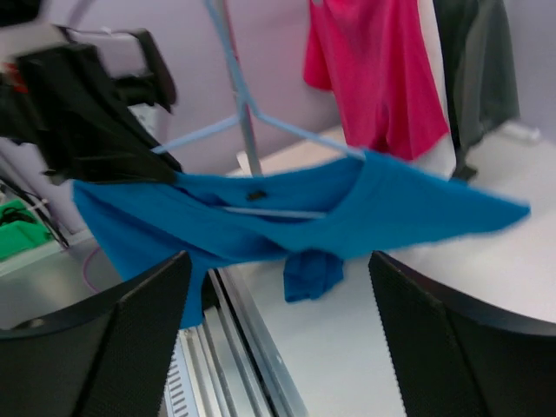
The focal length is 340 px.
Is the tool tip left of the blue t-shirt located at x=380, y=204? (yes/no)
Yes.
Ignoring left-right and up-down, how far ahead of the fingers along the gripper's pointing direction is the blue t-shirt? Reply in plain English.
It's 10.7 cm.
